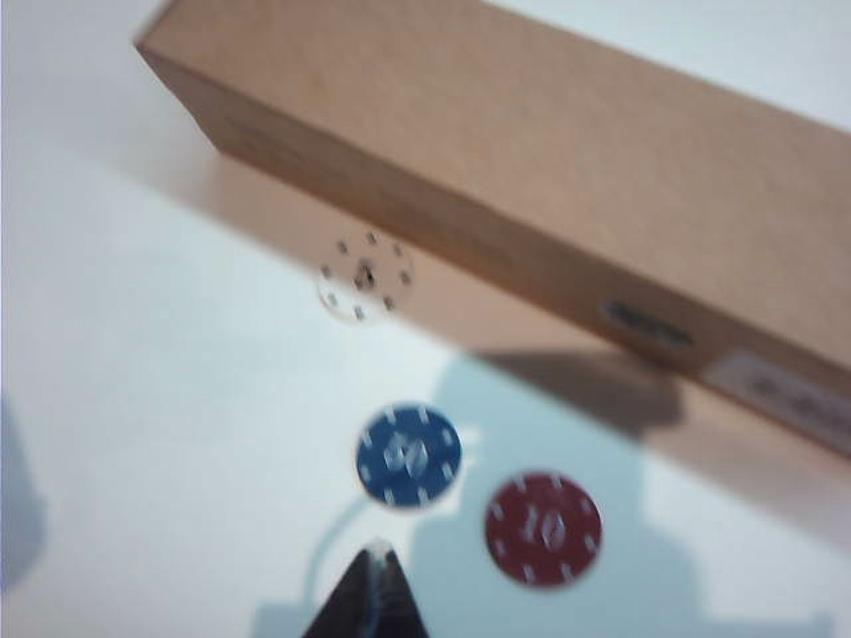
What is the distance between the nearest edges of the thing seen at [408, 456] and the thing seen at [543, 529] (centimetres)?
1.5
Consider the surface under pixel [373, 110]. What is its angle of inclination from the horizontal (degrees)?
0
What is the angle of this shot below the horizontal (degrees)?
72
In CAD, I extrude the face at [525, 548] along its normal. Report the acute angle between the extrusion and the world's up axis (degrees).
2
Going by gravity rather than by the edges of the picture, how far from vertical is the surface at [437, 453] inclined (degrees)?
89
